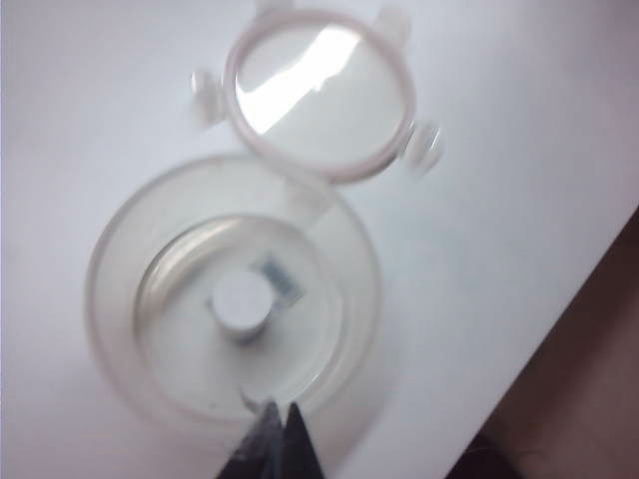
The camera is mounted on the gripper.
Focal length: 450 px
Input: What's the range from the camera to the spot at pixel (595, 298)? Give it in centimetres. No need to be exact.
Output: About 123 cm
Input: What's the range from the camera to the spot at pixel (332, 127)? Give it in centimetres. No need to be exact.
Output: About 36 cm
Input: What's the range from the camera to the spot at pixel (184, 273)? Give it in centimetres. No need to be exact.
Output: About 31 cm
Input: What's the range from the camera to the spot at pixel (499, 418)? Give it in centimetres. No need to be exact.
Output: About 109 cm
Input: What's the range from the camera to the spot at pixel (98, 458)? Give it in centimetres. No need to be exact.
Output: About 27 cm
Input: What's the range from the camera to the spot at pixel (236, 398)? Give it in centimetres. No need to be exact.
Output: About 29 cm
